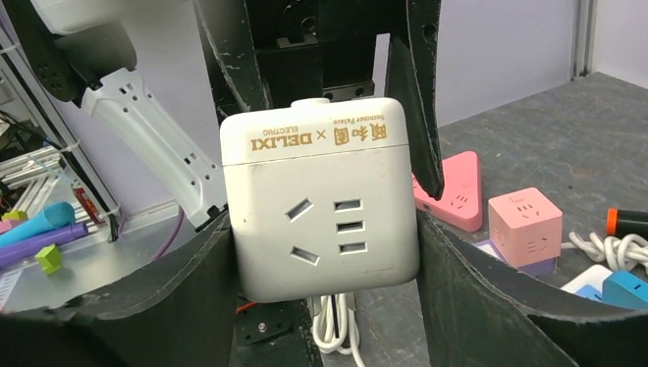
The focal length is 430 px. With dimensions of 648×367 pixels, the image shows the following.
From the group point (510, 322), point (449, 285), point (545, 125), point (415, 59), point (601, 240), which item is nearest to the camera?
point (510, 322)

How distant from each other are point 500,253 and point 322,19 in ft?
1.270

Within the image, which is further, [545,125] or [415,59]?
[545,125]

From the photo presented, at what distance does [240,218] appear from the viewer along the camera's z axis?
0.125 meters

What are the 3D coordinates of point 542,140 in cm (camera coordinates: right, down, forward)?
(37.2, -7.3, 70.7)

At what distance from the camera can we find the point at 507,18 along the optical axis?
32.19 inches

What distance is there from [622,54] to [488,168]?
1.325ft

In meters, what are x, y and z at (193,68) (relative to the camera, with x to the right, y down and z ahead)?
(-0.225, -0.201, 0.734)

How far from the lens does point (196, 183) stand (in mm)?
492

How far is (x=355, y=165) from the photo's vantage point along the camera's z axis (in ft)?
0.404

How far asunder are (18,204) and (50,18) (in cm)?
76.6

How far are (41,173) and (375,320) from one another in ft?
3.238

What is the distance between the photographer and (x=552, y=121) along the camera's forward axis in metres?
0.746

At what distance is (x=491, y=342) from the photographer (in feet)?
0.256

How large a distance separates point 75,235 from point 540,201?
0.780m

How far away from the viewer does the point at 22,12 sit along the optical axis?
40.3cm

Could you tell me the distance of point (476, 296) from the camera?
8.5cm

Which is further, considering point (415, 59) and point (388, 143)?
point (415, 59)

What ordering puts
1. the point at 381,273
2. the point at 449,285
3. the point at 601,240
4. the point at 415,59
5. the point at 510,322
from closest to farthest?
1. the point at 510,322
2. the point at 449,285
3. the point at 381,273
4. the point at 415,59
5. the point at 601,240

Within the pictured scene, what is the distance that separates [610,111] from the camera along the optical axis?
727 mm

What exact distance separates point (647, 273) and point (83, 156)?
2.731 feet

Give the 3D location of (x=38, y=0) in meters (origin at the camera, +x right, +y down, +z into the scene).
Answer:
(-0.267, -0.172, 0.396)

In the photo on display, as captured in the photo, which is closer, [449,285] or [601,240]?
[449,285]
